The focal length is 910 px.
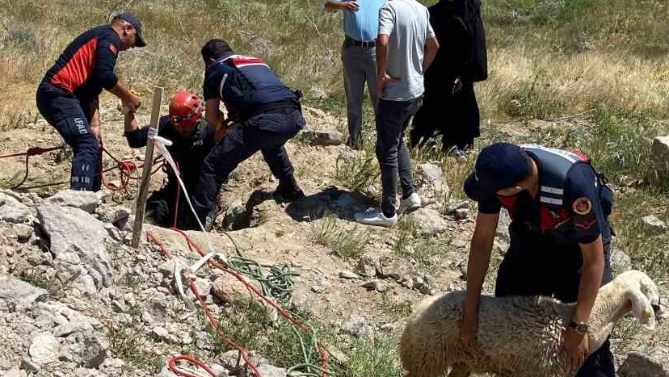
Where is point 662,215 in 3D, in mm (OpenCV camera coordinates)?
(2861, 233, 7852)

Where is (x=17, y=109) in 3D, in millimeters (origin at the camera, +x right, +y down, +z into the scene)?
(-3200, -798, 9324)

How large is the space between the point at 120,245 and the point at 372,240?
2.23m

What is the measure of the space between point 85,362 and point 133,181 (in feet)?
12.4

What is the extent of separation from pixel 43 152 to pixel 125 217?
190 cm

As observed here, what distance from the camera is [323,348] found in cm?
531

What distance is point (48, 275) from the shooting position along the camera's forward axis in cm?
495

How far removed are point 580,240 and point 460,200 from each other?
4.21m

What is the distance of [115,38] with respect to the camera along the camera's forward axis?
22.3ft

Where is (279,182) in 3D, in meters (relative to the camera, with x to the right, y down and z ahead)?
(-0.47, -0.05, 7.82)

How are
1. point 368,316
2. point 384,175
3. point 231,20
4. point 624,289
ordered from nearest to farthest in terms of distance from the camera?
point 624,289, point 368,316, point 384,175, point 231,20

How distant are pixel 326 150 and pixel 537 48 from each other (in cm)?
741

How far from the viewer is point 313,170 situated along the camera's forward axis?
8.38 meters

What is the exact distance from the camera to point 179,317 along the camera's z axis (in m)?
5.28

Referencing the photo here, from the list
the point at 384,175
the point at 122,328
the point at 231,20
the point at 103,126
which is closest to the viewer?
the point at 122,328

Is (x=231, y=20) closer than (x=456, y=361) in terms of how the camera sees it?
No

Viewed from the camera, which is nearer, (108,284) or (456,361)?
(456,361)

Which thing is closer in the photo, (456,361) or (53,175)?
(456,361)

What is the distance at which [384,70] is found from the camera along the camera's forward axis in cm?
702

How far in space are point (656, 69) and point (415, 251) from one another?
772cm

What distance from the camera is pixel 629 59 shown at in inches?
562

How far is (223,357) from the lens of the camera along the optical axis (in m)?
5.07

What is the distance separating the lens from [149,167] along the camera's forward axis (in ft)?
17.9
